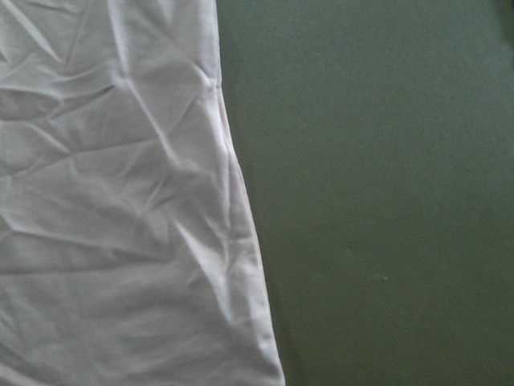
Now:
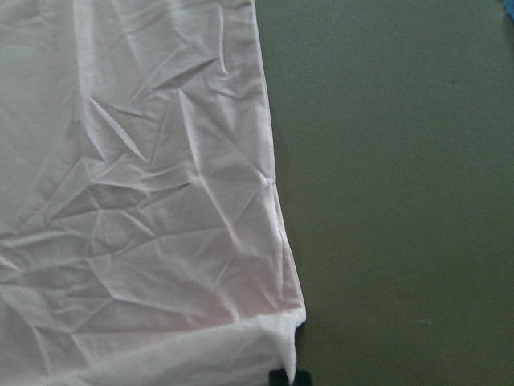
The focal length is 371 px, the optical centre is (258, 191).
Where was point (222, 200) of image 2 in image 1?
[154, 107]
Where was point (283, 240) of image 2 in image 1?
[229, 153]
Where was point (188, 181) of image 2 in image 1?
[112, 83]
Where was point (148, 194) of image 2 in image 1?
[61, 101]
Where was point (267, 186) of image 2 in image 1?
[210, 87]
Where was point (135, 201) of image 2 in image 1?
[44, 110]
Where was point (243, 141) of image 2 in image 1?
[182, 36]
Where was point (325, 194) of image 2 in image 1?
[282, 98]
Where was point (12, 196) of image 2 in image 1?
out of view
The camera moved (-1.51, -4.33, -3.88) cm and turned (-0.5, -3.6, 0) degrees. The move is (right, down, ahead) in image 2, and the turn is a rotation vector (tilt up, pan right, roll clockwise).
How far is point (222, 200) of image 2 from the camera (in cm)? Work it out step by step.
Match in image 1: (154, 107)
Lens distortion: small
Without the rotation = (154, 107) rotated by (0.5, 3.6, 0) degrees = (179, 105)
Disparity in y = 105 - 200 = -95 px
Pixels from centre = 105 - 191 = -86 px
Depth = (focal length * move down - pixels from centre * move ahead) / disparity = (371 * (-4.33) - (-86) * (-3.88)) / (-95) = (-1606.43 - 333.68) / (-95) = -1940.11 / (-95) = 20.4 cm
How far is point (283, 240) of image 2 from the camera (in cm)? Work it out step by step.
Match in image 1: (229, 153)
Lens distortion: small
Without the rotation = (229, 153) rotated by (0.5, 3.6, 0) degrees = (252, 150)
Disparity in y = 150 - 240 = -90 px
Pixels from centre = 150 - 191 = -41 px
Depth = (focal length * move down - pixels from centre * move ahead) / disparity = (371 * (-4.33) - (-41) * (-3.88)) / (-90) = (-1606.43 - 159.08) / (-90) = -1765.51 / (-90) = 19.6 cm
